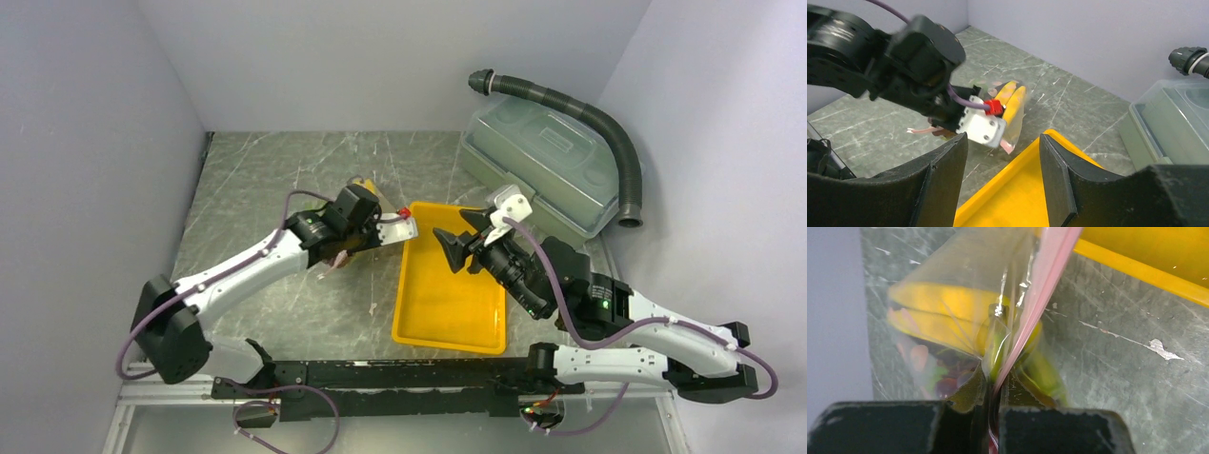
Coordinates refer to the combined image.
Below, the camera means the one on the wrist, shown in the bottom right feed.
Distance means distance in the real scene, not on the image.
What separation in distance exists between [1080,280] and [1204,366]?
0.525 ft

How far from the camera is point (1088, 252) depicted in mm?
183

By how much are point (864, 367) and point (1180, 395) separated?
0.691 metres

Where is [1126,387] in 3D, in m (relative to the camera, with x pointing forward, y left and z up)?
(0.259, -0.151, -0.058)

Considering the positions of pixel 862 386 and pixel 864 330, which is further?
pixel 862 386

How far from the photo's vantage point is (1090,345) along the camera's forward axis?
266 millimetres

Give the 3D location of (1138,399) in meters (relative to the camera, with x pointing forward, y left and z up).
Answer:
(0.256, -0.165, -0.073)

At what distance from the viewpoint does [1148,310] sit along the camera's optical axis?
224 millimetres

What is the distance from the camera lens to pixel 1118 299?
0.235m

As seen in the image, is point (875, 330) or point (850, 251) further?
point (875, 330)

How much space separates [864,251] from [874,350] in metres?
0.246

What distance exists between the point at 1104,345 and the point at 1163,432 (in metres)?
0.130

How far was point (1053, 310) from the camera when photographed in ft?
0.908

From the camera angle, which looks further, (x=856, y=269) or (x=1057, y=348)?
(x=856, y=269)

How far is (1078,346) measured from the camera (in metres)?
0.274

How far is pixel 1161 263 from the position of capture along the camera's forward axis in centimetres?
20.6

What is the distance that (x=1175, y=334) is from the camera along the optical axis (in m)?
0.218
